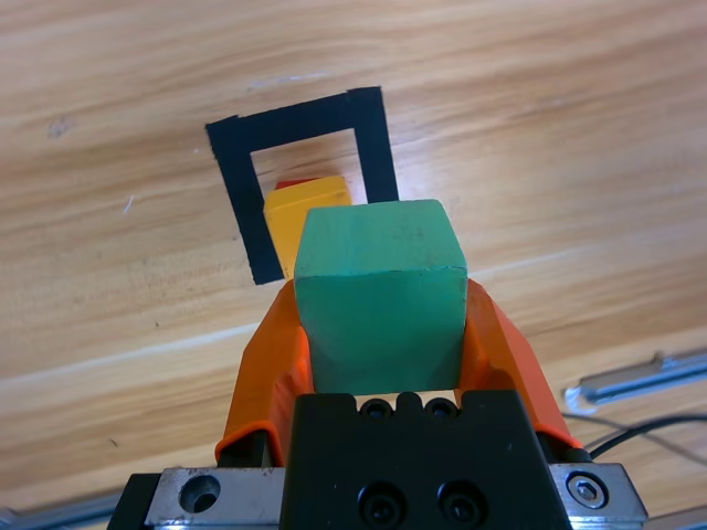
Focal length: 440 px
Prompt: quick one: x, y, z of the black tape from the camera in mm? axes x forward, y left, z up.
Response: (252, -3, 92)

